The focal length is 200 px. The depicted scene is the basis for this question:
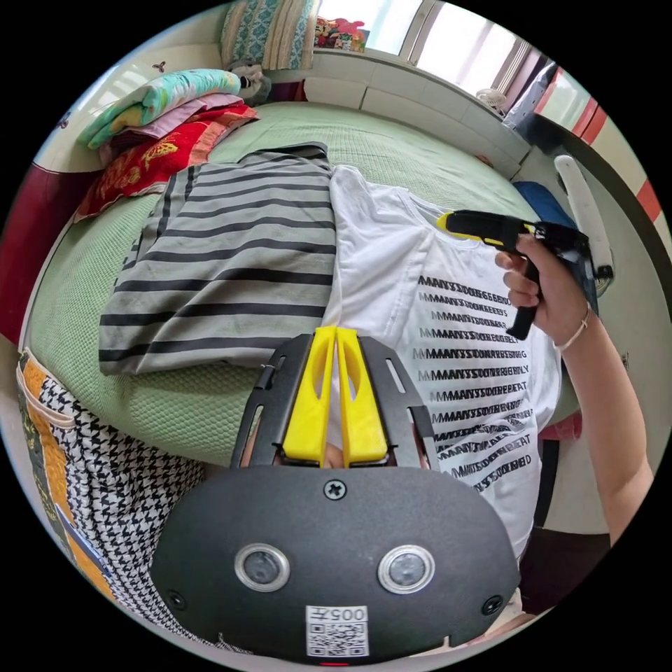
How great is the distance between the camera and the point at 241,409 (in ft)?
0.576

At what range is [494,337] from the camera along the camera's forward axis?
0.808ft

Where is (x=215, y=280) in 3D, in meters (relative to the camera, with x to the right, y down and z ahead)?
(-0.119, -0.059, 0.165)

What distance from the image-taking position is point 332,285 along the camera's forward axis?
0.195 m

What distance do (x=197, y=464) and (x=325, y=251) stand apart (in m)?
0.627

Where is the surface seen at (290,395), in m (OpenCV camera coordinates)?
(-0.021, 0.023, 0.080)

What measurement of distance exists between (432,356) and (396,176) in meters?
0.402

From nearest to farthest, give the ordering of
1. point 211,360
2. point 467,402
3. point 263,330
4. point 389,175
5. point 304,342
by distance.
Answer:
point 304,342
point 211,360
point 263,330
point 467,402
point 389,175

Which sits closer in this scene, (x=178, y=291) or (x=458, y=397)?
(x=178, y=291)

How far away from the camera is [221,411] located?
0.562 ft

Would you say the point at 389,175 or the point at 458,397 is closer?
the point at 458,397

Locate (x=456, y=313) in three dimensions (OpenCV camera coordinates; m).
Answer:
(0.166, -0.038, 0.248)

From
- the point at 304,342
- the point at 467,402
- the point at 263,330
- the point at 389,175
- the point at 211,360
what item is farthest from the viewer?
the point at 389,175

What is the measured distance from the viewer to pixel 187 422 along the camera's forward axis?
6.43 inches

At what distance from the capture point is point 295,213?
0.204m

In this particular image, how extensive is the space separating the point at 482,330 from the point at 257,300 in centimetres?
30.3

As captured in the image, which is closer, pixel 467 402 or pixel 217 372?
pixel 217 372

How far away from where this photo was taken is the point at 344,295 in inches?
7.92

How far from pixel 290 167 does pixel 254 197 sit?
93mm

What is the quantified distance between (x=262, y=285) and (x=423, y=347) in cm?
19.4

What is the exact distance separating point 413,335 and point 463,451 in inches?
6.56

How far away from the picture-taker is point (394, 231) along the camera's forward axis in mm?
260

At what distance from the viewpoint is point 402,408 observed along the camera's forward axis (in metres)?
0.076
